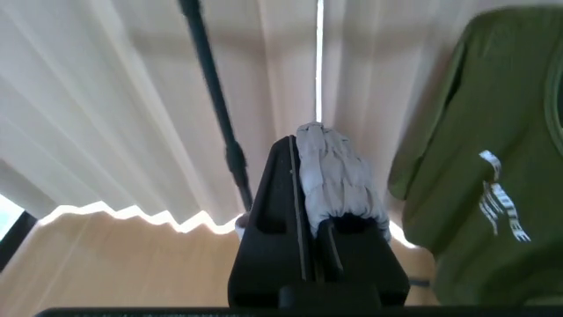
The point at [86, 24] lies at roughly 1.9 ft from the camera.
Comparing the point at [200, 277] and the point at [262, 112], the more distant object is the point at [200, 277].
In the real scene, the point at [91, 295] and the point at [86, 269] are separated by 0.4 ft, point to point.
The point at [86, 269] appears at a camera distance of 4.2 ft.
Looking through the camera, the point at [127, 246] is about 4.3 ft away.
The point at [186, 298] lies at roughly 3.8 ft from the camera.
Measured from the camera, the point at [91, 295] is 3.9 ft away.
